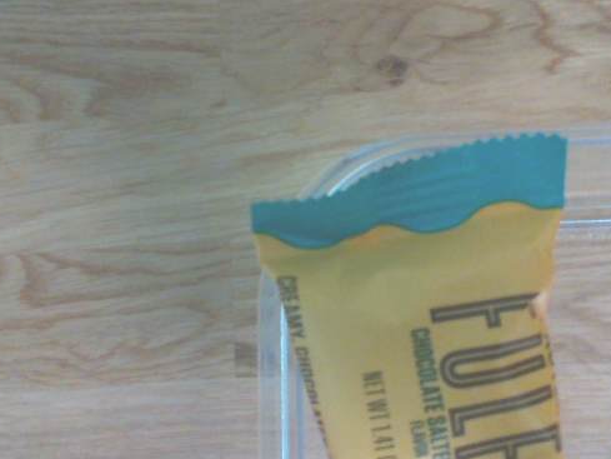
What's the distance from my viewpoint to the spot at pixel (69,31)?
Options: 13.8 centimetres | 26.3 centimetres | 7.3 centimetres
26.3 centimetres
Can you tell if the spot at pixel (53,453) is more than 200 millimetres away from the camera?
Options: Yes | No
Yes
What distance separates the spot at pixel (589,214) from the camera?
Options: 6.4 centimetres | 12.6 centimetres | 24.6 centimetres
24.6 centimetres
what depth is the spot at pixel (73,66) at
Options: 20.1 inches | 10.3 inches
10.3 inches
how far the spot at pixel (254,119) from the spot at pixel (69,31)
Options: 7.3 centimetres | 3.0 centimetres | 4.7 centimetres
7.3 centimetres
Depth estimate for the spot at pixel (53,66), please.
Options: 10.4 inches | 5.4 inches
10.4 inches
